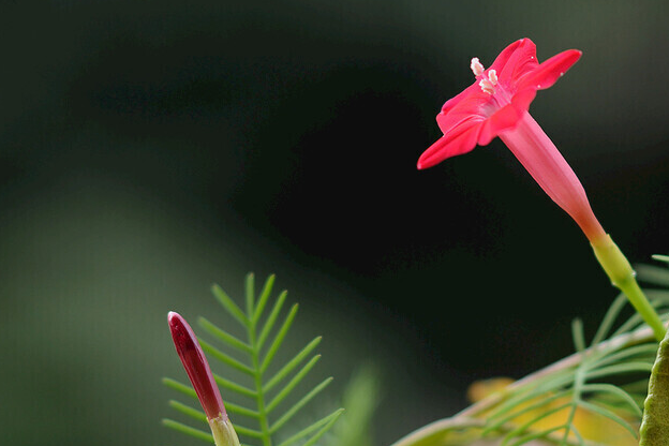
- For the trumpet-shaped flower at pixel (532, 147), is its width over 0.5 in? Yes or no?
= yes
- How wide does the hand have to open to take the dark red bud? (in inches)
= 0.1
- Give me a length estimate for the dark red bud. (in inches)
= 0.5
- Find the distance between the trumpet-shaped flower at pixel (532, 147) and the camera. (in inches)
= 5.5
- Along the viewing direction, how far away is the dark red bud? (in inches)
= 5.0
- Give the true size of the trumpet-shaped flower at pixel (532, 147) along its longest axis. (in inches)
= 1.7
